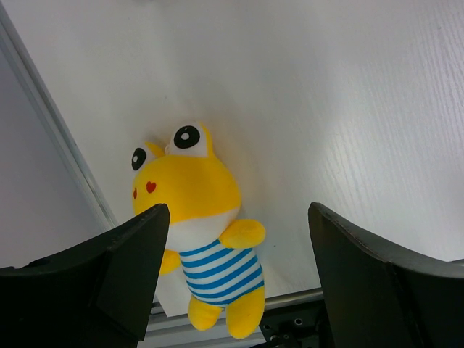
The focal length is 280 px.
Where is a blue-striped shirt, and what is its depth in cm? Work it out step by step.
Pixel: (221, 273)
Edges: (188, 284), (257, 260)
Size in pixels = √((257 - 188)² + (284 - 260)²) = 73 px
True size ≈ 7.3 cm
Depth = focal length · true size / size in pixels = 280 · 7.3 / 73 = 28.0 cm
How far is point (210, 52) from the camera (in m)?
0.276
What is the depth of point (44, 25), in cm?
30.8
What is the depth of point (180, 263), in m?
0.306
